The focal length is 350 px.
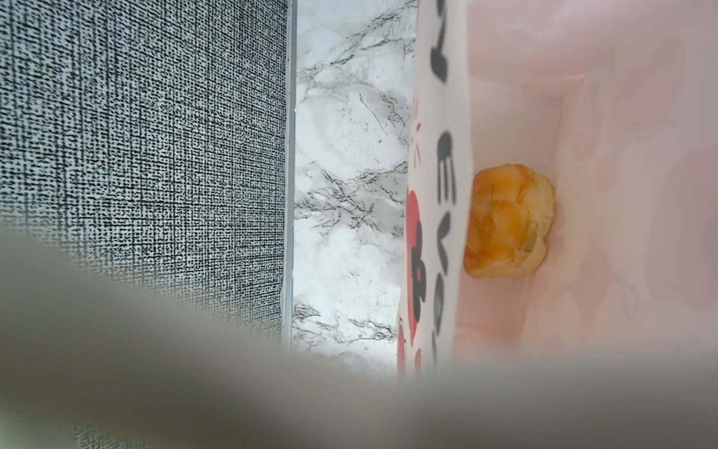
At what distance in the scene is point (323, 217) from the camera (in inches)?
15.55

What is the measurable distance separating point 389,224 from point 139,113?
0.24 meters

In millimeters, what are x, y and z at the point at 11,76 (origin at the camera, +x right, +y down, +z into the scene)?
(-235, -94, 300)

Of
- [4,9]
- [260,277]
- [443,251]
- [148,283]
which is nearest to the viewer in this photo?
[443,251]

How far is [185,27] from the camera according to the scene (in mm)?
395

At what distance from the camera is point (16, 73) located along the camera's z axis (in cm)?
30.2

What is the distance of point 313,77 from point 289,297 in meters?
0.24

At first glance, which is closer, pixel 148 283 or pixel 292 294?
pixel 148 283

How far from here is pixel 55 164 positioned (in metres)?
0.32

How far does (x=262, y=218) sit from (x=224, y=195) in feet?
0.18

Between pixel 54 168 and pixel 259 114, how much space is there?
20.3cm

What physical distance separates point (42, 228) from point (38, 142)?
0.06 m

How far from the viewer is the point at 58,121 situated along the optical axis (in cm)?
32.0

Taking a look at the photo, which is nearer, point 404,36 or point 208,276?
point 404,36

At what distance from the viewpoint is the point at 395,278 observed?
0.35m

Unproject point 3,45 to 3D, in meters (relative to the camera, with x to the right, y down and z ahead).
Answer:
(-0.236, -0.112, 0.297)

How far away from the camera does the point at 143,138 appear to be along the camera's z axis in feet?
1.21

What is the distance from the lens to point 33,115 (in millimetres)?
309

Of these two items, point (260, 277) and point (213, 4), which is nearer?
point (213, 4)

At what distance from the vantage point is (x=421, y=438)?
10.3 centimetres

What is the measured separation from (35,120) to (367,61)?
0.26 m

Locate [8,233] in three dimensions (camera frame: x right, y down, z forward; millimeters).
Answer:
(-245, 8, 299)

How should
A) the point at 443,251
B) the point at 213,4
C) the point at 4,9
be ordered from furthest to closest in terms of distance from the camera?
the point at 213,4 → the point at 4,9 → the point at 443,251
